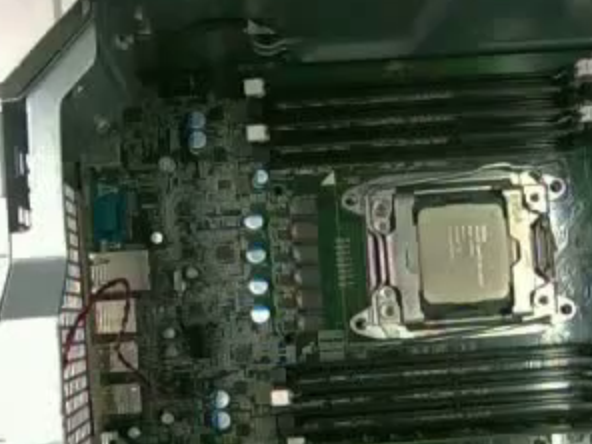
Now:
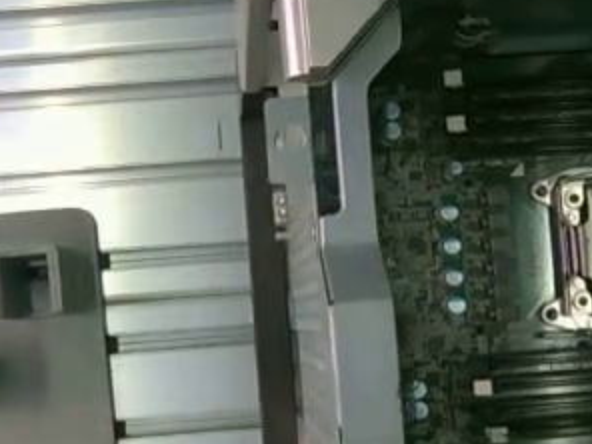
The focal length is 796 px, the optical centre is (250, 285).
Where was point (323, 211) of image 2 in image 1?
[14, 227]
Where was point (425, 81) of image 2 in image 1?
[232, 89]
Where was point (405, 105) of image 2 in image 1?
[212, 113]
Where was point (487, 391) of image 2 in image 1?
[284, 400]
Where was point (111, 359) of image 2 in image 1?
out of view
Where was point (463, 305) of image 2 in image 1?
[266, 314]
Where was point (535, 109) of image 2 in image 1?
[345, 117]
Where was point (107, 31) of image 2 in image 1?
out of view
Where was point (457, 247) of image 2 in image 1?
[261, 255]
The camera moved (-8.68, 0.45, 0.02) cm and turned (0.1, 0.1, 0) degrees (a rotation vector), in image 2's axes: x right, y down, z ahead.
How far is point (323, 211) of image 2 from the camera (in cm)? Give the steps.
Same point in image 1: (14, 227)
Lens distortion: small
Without the rotation = (14, 227) rotated by (-0.1, -0.1, 0) degrees = (13, 228)
Disparity in x = 13 − 323 = -310 px
Pixels from centre = 13 − 250 = -237 px
Depth = (focal length × move right − pixels from centre × move ahead) ÷ disparity = (796 × (-8.68) − (-237) × 0.02) ÷ (-310) = (-6909.28 − (-4.74)) ÷ (-310) = -6904.54 ÷ (-310) = 22.3 cm
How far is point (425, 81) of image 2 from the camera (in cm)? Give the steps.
Same point in image 1: (232, 89)
Lens distortion: small
Without the rotation = (232, 89) rotated by (-0.1, -0.1, 0) degrees = (231, 90)
Disparity in x = 231 − 425 = -194 px
Pixels from centre = 231 − 250 = -19 px
Depth = (focal length × move right − pixels from centre × move ahead) ÷ disparity = (796 × (-8.68) − (-19) × 0.02) ÷ (-194) = (-6909.28 − (-0.38)) ÷ (-194) = -6908.9 ÷ (-194) = 35.6 cm
